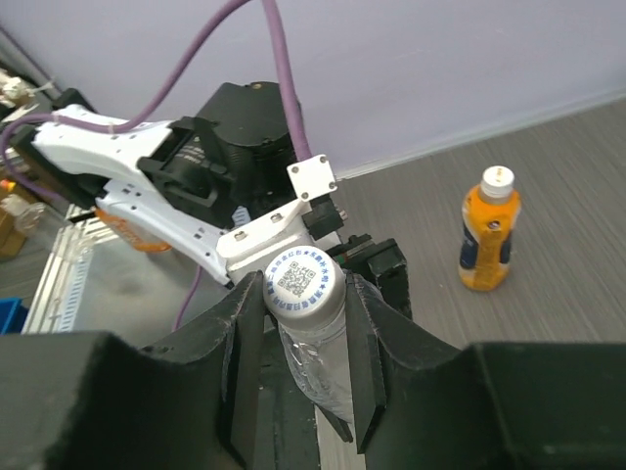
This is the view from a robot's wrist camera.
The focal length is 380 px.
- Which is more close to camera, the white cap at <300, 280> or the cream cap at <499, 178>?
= white cap
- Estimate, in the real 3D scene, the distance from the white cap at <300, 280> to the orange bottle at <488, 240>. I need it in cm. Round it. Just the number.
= 37
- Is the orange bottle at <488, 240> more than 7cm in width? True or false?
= false
